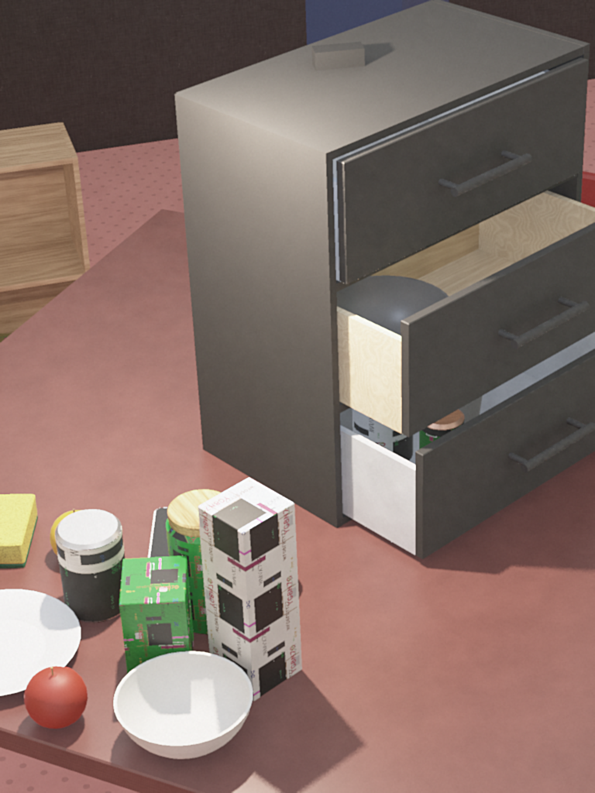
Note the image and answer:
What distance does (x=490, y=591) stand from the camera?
6.419ft

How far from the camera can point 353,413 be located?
213.1 centimetres

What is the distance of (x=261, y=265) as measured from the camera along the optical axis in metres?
1.977

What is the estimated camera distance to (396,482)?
1.976 metres

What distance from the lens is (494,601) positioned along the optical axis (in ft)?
6.367

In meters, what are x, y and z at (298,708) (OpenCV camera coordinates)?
(0.001, 0.329, 1.800)

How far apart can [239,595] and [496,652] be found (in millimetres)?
309

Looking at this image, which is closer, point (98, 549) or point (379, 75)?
point (98, 549)

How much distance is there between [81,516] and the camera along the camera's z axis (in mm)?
1921

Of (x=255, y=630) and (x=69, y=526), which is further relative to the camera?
(x=69, y=526)

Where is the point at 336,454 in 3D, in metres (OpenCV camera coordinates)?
(0.046, 0.068, 2.016)

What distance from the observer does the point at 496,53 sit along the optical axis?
6.719 feet

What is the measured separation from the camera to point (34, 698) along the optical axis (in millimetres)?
1758

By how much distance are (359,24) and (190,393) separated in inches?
49.60

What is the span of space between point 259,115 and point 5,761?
5.002 ft

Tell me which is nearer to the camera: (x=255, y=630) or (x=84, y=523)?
(x=255, y=630)

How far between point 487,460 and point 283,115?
46.7 centimetres

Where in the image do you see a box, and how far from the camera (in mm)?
[155,609], 1783 mm
